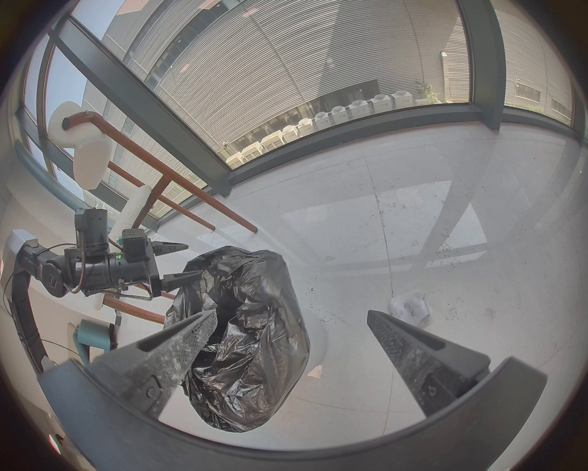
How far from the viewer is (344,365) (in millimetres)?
303

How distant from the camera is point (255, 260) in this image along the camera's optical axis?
228 millimetres

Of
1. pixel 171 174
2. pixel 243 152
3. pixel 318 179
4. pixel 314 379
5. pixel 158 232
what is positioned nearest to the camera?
pixel 314 379

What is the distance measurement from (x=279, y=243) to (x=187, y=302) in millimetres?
391

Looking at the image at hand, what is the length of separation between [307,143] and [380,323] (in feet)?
2.575

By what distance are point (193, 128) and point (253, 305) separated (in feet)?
3.252

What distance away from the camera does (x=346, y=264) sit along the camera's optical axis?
41.9cm

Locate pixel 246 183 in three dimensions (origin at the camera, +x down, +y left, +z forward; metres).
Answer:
(-0.316, 0.279, 0.904)

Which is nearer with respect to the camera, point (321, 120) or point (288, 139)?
point (321, 120)

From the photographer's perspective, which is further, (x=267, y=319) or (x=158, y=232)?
(x=158, y=232)

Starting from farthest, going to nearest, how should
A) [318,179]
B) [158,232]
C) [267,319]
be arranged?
[158,232]
[318,179]
[267,319]

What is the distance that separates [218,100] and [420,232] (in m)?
0.969

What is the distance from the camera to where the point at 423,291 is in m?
0.295

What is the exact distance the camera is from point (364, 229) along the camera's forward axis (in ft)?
1.438

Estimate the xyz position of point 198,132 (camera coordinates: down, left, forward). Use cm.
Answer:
(-58.9, 53.2, 72.2)

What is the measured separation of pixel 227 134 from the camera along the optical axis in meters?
0.742

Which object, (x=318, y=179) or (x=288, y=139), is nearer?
(x=318, y=179)

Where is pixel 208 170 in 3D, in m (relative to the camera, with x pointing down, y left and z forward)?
(-0.375, 0.486, 0.813)

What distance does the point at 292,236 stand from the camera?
55.2cm

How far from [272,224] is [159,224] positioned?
1814 mm

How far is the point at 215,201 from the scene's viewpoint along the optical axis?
499 mm

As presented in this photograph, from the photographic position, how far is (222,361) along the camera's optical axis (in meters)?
0.169

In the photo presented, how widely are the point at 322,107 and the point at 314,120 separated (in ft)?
0.240
